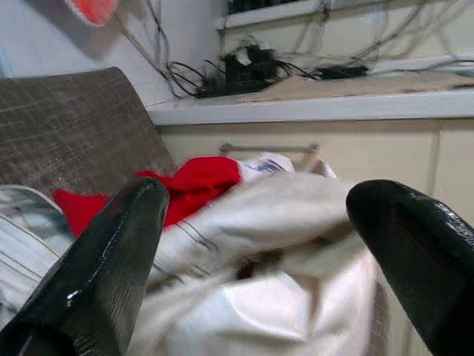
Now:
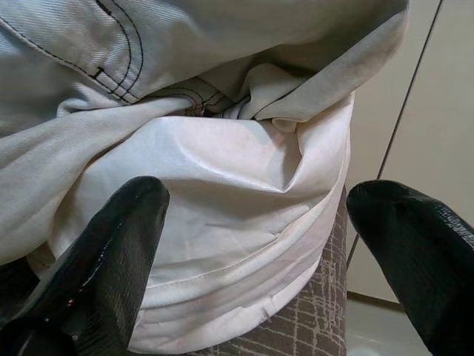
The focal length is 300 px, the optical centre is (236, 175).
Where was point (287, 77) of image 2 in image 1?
[306, 247]
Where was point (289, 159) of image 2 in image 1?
[313, 303]
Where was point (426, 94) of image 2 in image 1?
hidden
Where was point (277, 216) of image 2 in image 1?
[307, 349]
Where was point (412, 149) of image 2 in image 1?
hidden
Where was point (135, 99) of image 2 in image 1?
[207, 275]
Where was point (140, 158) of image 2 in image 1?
[210, 315]
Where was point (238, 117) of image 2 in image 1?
[275, 272]
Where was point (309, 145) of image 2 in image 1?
[326, 295]
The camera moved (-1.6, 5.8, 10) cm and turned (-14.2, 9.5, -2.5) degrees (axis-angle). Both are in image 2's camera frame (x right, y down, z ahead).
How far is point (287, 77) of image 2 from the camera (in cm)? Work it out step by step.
Match in image 1: (306, 247)
Lens distortion: small
With the camera's turn undone = (306, 247) rotated by (14.2, -9.5, 2.5) degrees = (252, 172)
Parallax in y = 172 - 77 = 95 px
Pixels from centre = 172 - 175 = -3 px
Depth = (focal length × move down - pixels from centre × move ahead) / parallax = (300 × 5.8 - (-3) × 10) / 95 = (1740 - (-30)) / 95 = 1770 / 95 = 18.6 cm
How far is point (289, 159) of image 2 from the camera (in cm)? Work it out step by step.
Match in image 1: (313, 303)
Lens distortion: small
With the camera's turn undone = (313, 303) rotated by (14.2, -9.5, 2.5) degrees = (255, 222)
Parallax in y = 222 - 159 = 63 px
Pixels from centre = 222 - 175 = 47 px
Depth = (focal length × move down - pixels from centre × move ahead) / parallax = (300 × 5.8 - 47 × 10) / 63 = (1740 - 470) / 63 = 1270 / 63 = 20.2 cm
